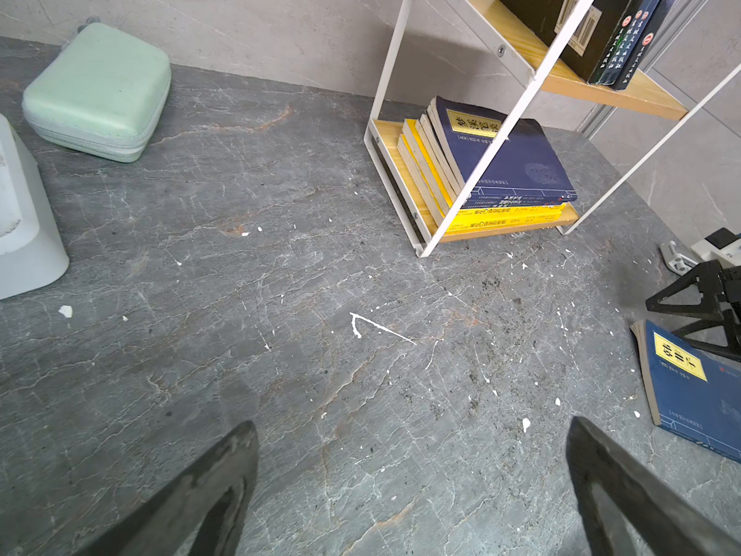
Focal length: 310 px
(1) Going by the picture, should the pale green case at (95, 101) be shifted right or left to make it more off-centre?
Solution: Left
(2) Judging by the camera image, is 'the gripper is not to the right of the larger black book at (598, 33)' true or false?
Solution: True
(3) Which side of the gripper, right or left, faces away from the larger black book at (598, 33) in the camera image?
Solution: Left
